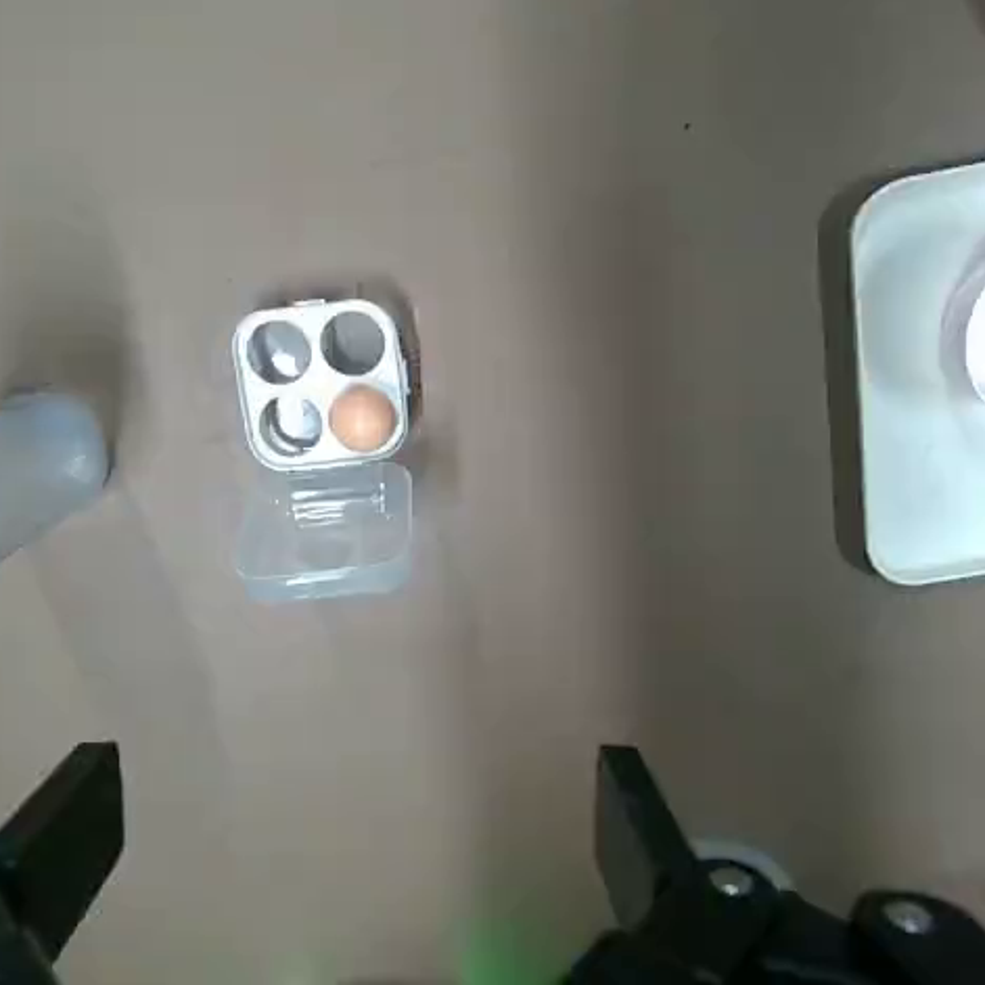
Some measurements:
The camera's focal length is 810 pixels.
1. Grasp planning: width of the brown egg at 364,419?
[A] 26 mm
[B] 40 mm
B
2. How far into the scene is the tray at 969,492, counting from the camera?
[A] 541 mm
[B] 355 mm
[C] 233 mm
A
3. Find the distance between the brown egg at 364,419 and the tray at 969,492.
[A] 48 mm
[B] 200 mm
[C] 98 mm
[D] 409 mm
D
4. How far does the brown egg at 364,419 lie from the point of view of this shot?
[A] 264 mm
[B] 913 mm
[C] 491 mm
[D] 142 mm
C
